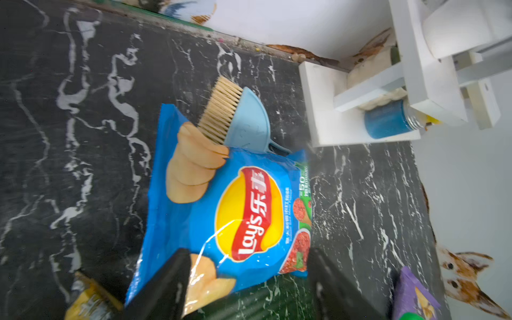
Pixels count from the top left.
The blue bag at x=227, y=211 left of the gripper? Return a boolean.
True

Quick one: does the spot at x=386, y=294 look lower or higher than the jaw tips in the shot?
Lower

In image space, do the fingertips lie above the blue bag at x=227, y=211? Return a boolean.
False

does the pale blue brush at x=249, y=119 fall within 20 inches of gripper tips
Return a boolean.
True

